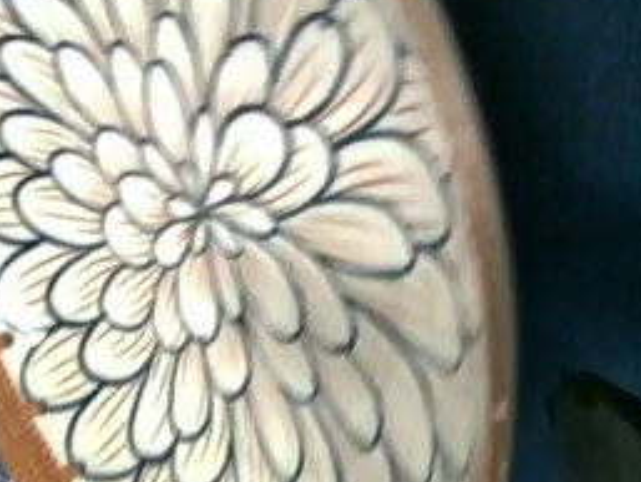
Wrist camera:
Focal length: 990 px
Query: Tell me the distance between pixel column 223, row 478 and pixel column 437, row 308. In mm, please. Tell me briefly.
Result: About 95 mm, straight-line.
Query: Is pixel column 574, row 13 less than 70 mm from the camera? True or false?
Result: false
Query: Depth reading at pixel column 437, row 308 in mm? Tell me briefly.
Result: Pixel column 437, row 308 sits about 169 mm away.
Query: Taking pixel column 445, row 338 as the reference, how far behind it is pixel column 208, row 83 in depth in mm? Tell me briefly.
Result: That's about 36 mm.
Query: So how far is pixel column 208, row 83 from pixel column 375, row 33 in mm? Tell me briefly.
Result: 52 mm or so.
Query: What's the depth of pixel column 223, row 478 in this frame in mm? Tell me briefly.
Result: I'd say 240 mm.
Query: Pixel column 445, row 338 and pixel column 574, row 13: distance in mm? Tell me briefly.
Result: That's roughly 57 mm.
